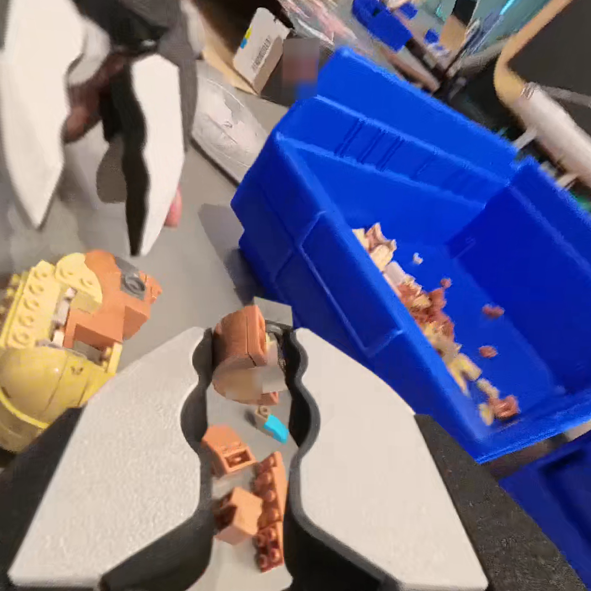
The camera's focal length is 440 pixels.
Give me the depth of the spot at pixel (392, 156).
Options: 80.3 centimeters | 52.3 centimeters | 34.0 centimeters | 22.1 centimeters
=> 34.0 centimeters
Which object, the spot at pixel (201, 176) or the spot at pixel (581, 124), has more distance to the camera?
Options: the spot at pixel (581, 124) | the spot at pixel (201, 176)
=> the spot at pixel (581, 124)
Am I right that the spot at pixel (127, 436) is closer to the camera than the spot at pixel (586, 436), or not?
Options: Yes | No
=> Yes
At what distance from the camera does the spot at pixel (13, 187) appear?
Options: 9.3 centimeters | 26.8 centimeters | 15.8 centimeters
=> 15.8 centimeters
